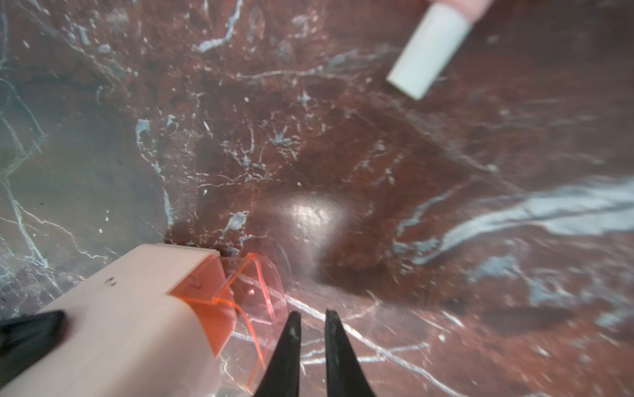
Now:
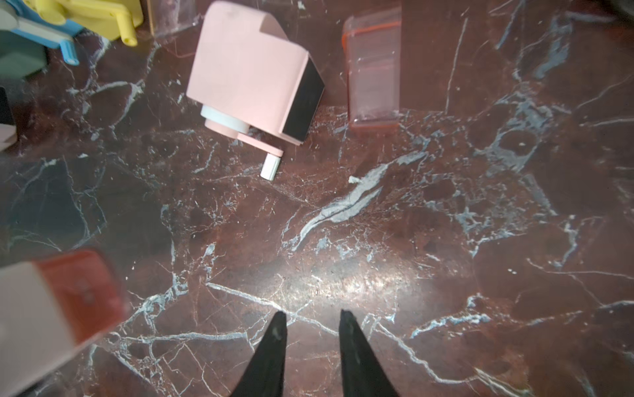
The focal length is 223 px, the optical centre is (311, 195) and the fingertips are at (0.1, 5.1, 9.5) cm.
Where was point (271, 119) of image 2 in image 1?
out of view
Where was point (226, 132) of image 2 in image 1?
out of view
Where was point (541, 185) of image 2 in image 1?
out of view
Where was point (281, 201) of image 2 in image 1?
[420, 157]
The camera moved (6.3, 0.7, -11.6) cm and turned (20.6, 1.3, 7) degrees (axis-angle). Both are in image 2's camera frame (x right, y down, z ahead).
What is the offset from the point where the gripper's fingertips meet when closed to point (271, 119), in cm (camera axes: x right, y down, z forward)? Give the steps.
Match in image 1: out of view, so can't triangulate
Depth ≈ 13.7 cm
Right of the camera ≈ -2.5 cm
Down from the camera ≈ -4.4 cm
Offset = (right, down, depth) - fingertips = (-2.5, -4.4, 13.7) - (0.1, 5.1, 9.5) = (-2.6, -9.5, 4.2) cm
Is that point where the fingertips would close? no
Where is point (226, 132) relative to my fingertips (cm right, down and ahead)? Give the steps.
Match in image 1: out of view, so can't triangulate
Depth ≈ 16.6 cm
Right of the camera ≈ -6.3 cm
Down from the camera ≈ -4.4 cm
Offset = (right, down, depth) - fingertips = (-6.3, -4.4, 16.6) - (0.1, 5.1, 9.5) = (-6.4, -9.5, 7.1) cm
Is that point where the fingertips would close? no
